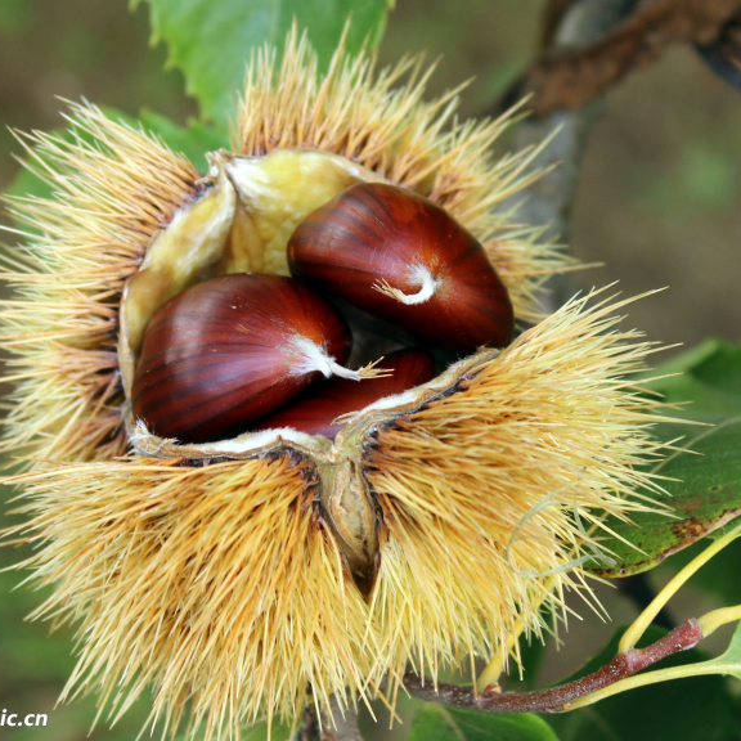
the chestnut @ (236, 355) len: 2.7 cm
